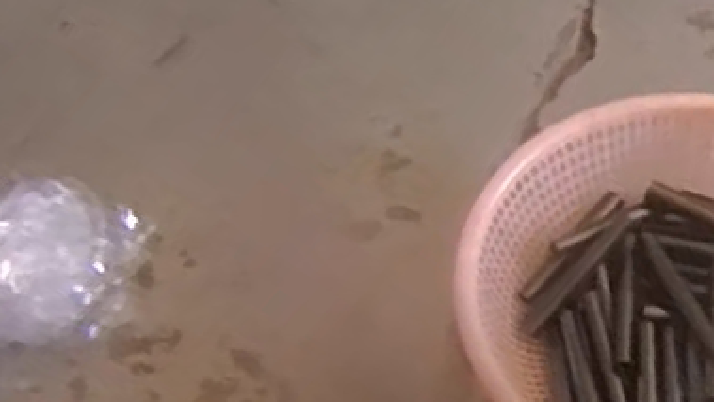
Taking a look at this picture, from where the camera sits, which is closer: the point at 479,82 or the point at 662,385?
the point at 662,385

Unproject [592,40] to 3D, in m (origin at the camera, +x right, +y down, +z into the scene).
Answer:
(0.279, -0.190, 1.230)

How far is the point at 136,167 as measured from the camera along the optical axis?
1226mm

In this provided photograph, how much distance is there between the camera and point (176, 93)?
128.7 centimetres

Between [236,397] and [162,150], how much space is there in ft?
1.122

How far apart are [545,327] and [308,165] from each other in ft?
1.127

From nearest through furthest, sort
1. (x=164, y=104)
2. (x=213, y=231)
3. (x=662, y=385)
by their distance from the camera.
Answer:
1. (x=662, y=385)
2. (x=213, y=231)
3. (x=164, y=104)

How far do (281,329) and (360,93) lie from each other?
30.7 cm

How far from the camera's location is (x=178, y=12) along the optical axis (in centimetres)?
134.7

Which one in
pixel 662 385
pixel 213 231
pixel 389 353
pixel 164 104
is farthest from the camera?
pixel 164 104

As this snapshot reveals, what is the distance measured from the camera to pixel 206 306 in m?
1.090

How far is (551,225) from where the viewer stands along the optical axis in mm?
1022

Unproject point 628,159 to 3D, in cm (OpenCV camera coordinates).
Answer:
(26.7, -4.1, 102.2)

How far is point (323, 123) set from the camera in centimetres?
120.8

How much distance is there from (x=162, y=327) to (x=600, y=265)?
1.421 feet

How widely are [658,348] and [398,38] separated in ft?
1.716

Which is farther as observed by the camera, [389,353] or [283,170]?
[283,170]

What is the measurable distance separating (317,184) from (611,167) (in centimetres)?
31.9

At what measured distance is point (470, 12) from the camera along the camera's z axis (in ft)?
4.223

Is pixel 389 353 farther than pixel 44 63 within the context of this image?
No

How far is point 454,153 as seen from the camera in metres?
1.150

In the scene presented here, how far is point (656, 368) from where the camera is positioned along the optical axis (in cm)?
91.6

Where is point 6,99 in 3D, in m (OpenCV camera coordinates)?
(-0.409, -0.121, 1.315)
